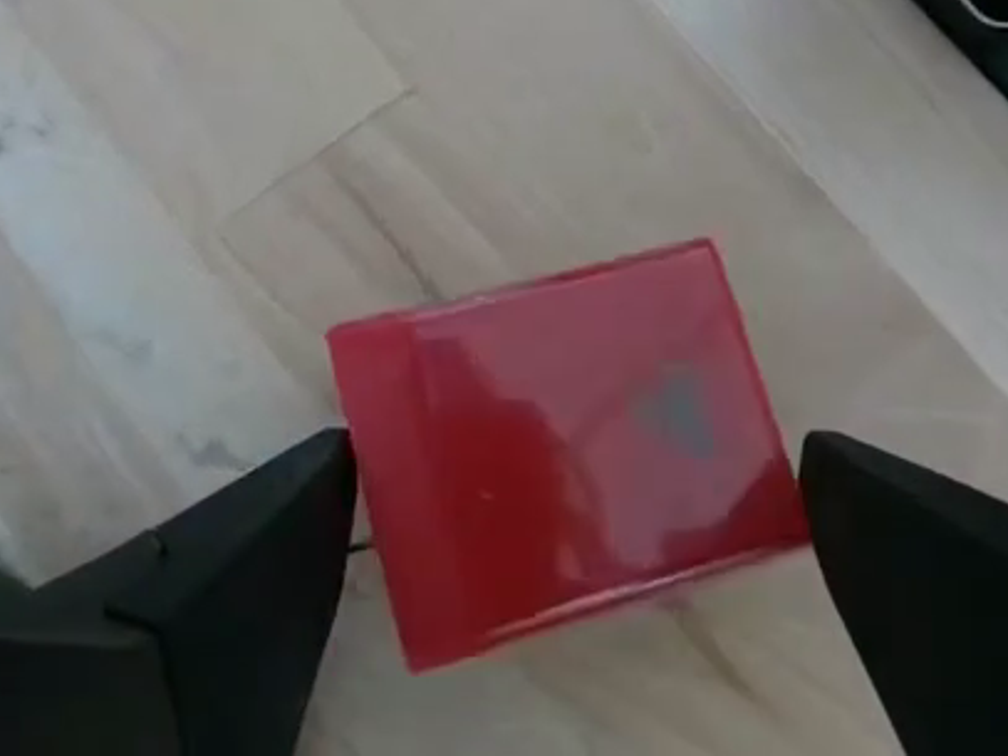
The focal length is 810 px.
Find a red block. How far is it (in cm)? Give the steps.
Location: (556, 447)
Edges: (365, 503), (762, 381)
Size in the image = sqrt((762 - 365)^2 + (503 - 381)^2) = 415 px
Actual size: about 5.7 cm
Depth = focal length * actual size / size in the image = 810 * 5.7 / 415 = 11.1 cm
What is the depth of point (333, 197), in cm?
13.9
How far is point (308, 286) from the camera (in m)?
0.14
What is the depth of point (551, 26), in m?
0.15
